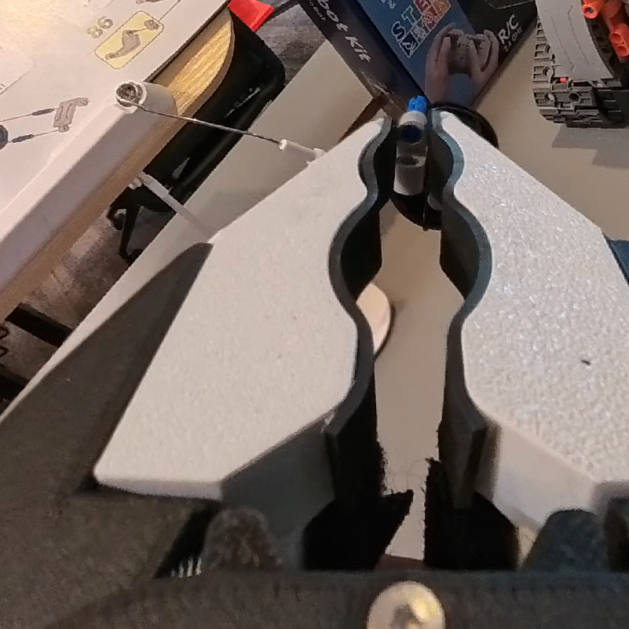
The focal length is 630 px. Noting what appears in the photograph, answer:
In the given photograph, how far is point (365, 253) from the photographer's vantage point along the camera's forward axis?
4.10 inches

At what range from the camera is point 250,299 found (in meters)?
0.089

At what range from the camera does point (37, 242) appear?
11.58 inches

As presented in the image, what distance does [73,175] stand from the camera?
0.284m

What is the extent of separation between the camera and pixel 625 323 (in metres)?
0.078

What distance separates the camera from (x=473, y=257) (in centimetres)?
9.4
